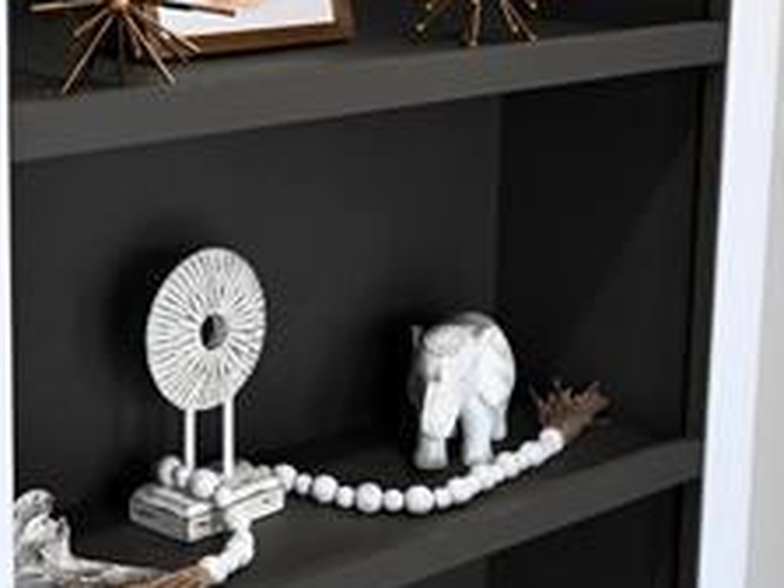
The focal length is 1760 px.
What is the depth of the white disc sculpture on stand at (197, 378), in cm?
163.2
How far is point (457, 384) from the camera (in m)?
1.76
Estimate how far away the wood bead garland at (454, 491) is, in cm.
169.6
